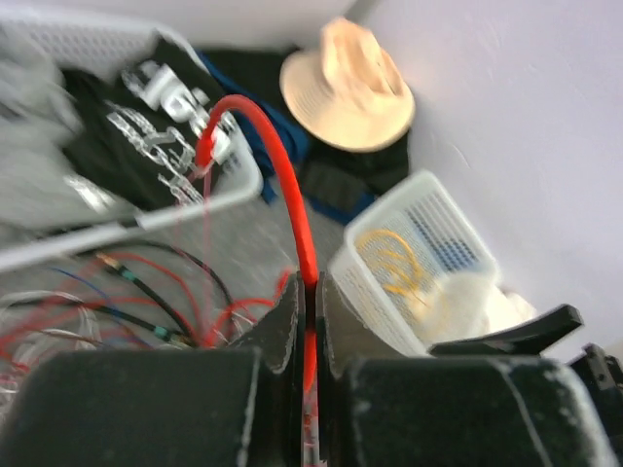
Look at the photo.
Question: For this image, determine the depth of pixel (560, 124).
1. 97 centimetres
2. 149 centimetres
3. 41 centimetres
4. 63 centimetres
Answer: 4

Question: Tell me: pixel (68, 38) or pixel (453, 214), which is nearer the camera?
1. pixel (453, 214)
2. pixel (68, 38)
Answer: 2

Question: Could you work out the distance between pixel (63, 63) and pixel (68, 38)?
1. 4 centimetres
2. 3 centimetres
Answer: 2

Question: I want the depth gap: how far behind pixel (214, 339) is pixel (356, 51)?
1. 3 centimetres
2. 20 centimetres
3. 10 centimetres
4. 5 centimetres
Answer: 2

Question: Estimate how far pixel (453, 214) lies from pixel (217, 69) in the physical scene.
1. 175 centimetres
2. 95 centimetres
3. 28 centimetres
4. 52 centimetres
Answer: 4

